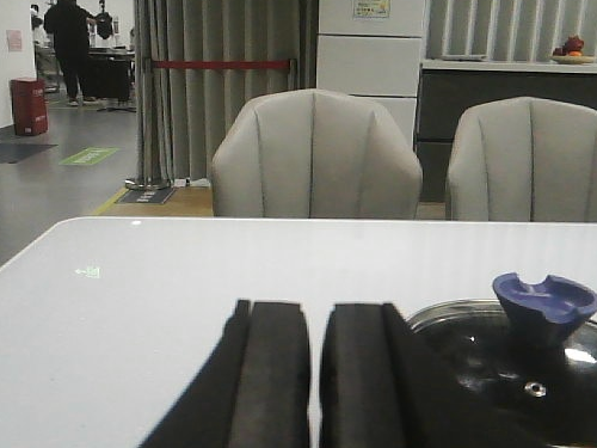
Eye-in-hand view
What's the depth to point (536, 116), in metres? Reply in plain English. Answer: Relative to the camera, point (536, 116) sits at a depth of 1.383 metres.
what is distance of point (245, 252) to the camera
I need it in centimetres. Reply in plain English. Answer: Measured from the camera, point (245, 252) is 79.1 centimetres away.
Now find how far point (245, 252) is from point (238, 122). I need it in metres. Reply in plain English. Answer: The distance separating point (238, 122) and point (245, 252) is roughly 0.626 metres.
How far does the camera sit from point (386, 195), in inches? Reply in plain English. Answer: The estimated depth of point (386, 195) from the camera is 52.3 inches.
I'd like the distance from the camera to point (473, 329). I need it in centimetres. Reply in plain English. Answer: In this image, the depth of point (473, 329) is roughly 41.1 centimetres.
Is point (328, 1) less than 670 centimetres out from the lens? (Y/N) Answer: Y
